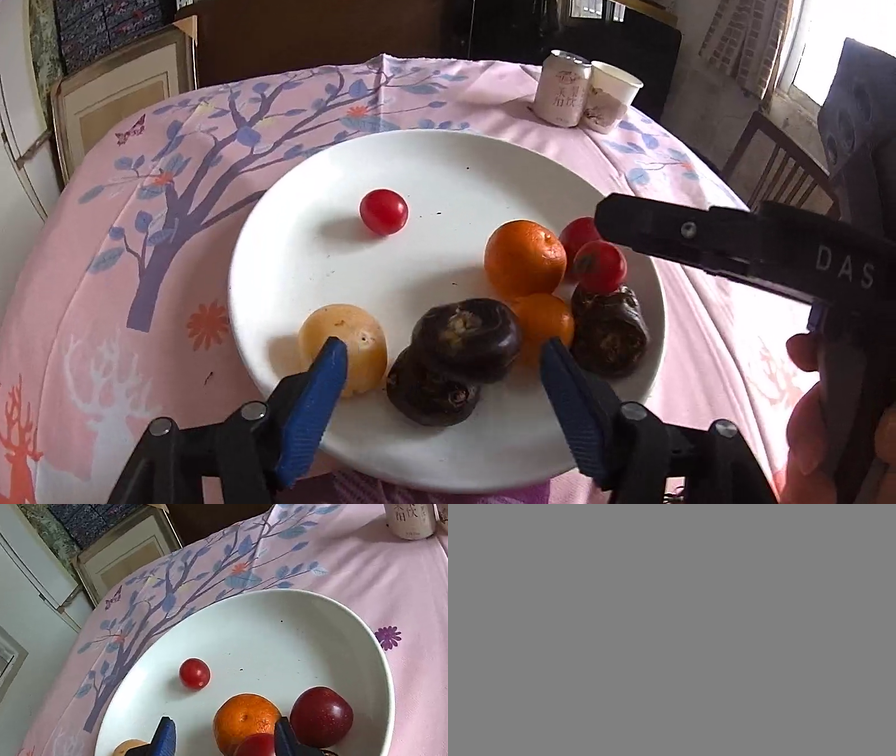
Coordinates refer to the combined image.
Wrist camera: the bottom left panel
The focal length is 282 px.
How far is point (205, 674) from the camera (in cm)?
25.2
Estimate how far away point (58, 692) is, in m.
0.44
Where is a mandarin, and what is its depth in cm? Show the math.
Pixel: (246, 719)
Endpoints: (214, 736), (274, 704)
Size in the image = sqrt((274 - 214)^2 + (736 - 704)^2) = 68 px
True size: about 4.4 cm
Distance = focal length * true size / size in the image = 282 * 4.4 / 68 = 18.2 cm
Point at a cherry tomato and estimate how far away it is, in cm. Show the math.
Pixel: (194, 674)
Endpoints: (195, 658), (195, 690)
Size in the image = 690 - 658 = 32 px
True size: about 2.9 cm
Distance = focal length * true size / size in the image = 282 * 2.9 / 32 = 25.6 cm
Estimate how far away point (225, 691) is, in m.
0.25
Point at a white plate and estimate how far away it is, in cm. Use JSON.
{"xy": [314, 635], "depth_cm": 22.8}
